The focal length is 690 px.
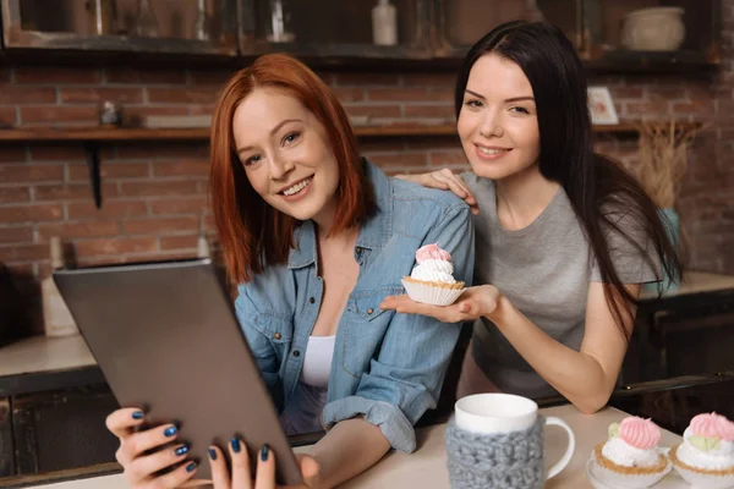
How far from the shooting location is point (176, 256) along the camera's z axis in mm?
2625

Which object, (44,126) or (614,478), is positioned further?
(44,126)

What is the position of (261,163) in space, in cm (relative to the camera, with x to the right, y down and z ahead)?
(-19, -15, 123)

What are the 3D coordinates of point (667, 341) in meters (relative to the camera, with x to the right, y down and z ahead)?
(1.12, 0.36, 2.55)

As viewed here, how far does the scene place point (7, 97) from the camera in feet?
7.83

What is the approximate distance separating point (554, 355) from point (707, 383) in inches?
10.3

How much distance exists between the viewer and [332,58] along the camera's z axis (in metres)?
2.52

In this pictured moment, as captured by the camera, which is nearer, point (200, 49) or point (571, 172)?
point (571, 172)

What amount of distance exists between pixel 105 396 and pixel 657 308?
1913mm

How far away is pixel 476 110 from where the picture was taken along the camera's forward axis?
145cm

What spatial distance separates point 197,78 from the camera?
2586 millimetres

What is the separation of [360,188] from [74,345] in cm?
142

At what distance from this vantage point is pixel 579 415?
1110mm

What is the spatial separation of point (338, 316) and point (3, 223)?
1.68 m

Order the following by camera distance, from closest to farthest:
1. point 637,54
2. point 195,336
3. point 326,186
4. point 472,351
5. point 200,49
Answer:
point 195,336, point 326,186, point 472,351, point 200,49, point 637,54

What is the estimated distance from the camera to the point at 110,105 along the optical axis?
7.82ft

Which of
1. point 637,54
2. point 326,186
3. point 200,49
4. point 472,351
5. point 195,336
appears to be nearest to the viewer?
point 195,336

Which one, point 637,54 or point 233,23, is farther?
point 637,54

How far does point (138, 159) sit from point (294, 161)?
5.04 ft

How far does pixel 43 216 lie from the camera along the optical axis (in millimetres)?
2467

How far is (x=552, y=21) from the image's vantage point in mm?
2877

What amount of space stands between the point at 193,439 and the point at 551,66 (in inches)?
38.8

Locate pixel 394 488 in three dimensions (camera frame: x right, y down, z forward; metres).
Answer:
(0.04, 0.31, 0.88)
